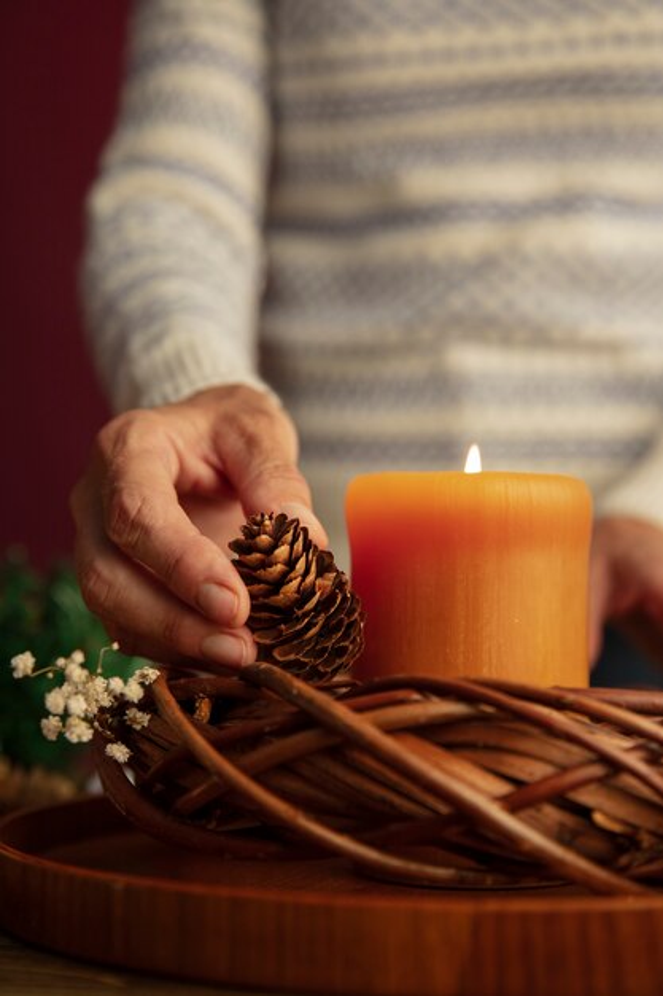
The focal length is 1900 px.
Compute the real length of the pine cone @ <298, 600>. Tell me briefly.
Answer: Physically, the pine cone @ <298, 600> is about 5.4 cm in length.
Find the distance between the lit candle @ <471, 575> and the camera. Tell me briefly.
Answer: Along the camera's viewing axis, the lit candle @ <471, 575> is 57.5 cm out.
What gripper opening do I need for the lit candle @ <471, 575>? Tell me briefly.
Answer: The span of the lit candle @ <471, 575> from edge to edge is 7.5 cm.
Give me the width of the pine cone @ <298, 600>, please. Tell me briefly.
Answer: Measured across, the pine cone @ <298, 600> comes to 3.3 cm.
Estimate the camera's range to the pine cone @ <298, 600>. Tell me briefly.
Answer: From the lens, the pine cone @ <298, 600> is about 56.9 cm away.
